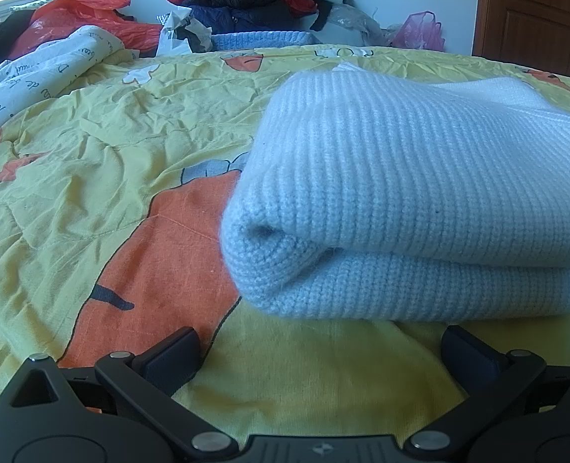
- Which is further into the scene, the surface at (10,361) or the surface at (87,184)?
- The surface at (87,184)
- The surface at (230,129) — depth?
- Approx. 13in
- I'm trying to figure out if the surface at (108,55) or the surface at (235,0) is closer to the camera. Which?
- The surface at (108,55)
